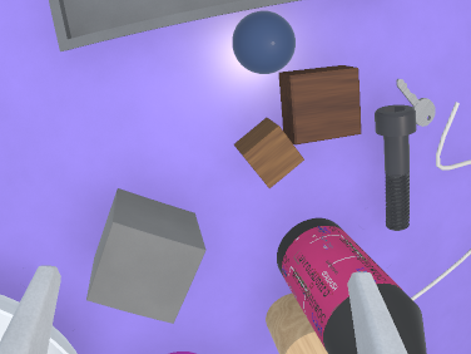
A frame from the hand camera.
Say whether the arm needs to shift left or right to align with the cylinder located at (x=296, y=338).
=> right
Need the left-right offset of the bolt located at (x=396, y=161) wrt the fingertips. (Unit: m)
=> 0.136 right
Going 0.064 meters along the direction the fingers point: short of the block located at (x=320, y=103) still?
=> Yep
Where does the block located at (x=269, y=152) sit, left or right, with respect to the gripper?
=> right
